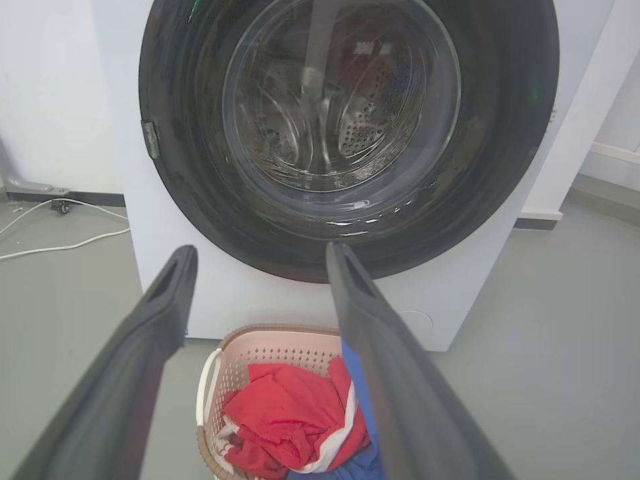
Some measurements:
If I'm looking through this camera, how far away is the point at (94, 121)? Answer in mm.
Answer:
908 mm
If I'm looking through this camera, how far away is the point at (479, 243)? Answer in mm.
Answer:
554 mm
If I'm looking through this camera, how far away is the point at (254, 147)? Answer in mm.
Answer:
468 mm
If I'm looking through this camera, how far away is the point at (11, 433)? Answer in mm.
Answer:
458 mm
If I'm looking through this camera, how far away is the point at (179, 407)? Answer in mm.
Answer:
544 mm
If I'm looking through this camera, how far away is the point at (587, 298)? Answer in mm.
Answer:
974 mm
